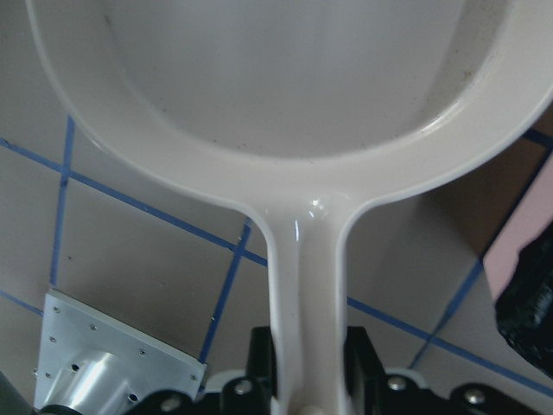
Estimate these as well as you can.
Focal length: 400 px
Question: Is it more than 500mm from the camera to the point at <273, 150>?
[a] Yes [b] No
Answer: b

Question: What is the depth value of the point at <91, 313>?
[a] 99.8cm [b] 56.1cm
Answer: b

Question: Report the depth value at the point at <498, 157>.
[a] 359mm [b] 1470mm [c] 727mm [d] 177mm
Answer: a

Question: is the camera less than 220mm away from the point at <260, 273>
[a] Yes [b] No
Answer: b

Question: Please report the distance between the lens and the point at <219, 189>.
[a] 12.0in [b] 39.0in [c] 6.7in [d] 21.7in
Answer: c

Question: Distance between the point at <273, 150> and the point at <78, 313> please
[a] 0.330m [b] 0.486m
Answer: b

